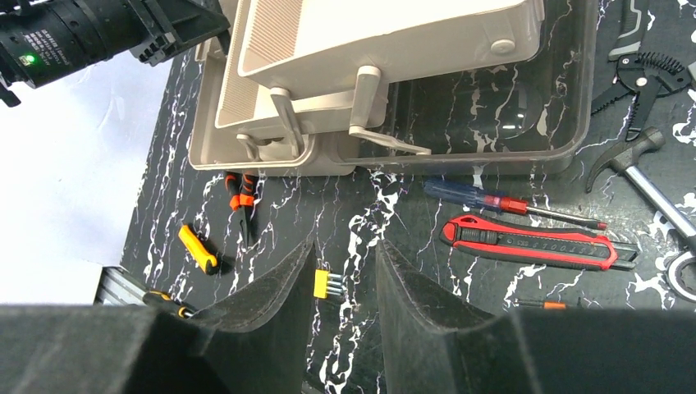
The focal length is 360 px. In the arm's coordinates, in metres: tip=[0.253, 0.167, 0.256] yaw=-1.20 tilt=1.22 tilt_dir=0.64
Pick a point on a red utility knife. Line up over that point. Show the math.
Red utility knife: pixel (566, 248)
Spot straight below the gripper: (482, 270)
Error right in the picture ≈ 0.074 m
Error up in the picture ≈ 0.015 m
Picture right, in the arm's axes = (cos(yaw), sin(yaw)) = (cos(-1.20), sin(-1.20)) = (0.362, -0.932)
Picture up, in the arm's axes = (-sin(yaw), cos(yaw)) = (0.932, 0.362)
Move = error right × picture right + error up × picture up = 0.074 × (0.362, -0.932) + 0.015 × (0.932, 0.362) = (0.041, -0.064) m
Goal = tip + move = (0.253, 0.167) + (0.041, -0.064) = (0.294, 0.103) m
Distance to move = √(0.041² + (-0.064)²) = 0.076 m
Lined up already (within 0.02 m)? 0.076 ≥ 0.02, so no
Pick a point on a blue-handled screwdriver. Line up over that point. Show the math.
Blue-handled screwdriver: pixel (457, 193)
Spot straight below the gripper: (482, 270)
Error right in the picture ≈ -0.014 m
Error up in the picture ≈ 0.076 m
Picture right, in the arm's axes = (cos(yaw), sin(yaw)) = (cos(-1.20), sin(-1.20)) = (0.362, -0.932)
Picture up, in the arm's axes = (-sin(yaw), cos(yaw)) = (0.932, 0.362)
Move = error right × picture right + error up × picture up = -0.014 × (0.362, -0.932) + 0.076 × (0.932, 0.362) = (0.066, 0.041) m
Goal = tip + move = (0.253, 0.167) + (0.066, 0.041) = (0.319, 0.208) m
Distance to move = √(0.066² + 0.041²) = 0.078 m
Lined up already (within 0.02 m)? 0.078 ≥ 0.02, so no
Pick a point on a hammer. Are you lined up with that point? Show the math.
Hammer: pixel (620, 158)
Spot straight below the gripper: (482, 270)
Error right in the picture ≈ 0.122 m
Error up in the picture ≈ 0.084 m
Picture right, in the arm's axes = (cos(yaw), sin(yaw)) = (cos(-1.20), sin(-1.20)) = (0.362, -0.932)
Picture up, in the arm's axes = (-sin(yaw), cos(yaw)) = (0.932, 0.362)
Move = error right × picture right + error up × picture up = 0.122 × (0.362, -0.932) + 0.084 × (0.932, 0.362) = (0.122, -0.083) m
Goal = tip + move = (0.253, 0.167) + (0.122, -0.083) = (0.375, 0.084) m
Distance to move = √(0.122² + (-0.083)²) = 0.148 m
Lined up (within 0.02 m)? 0.148 ≥ 0.02, so no
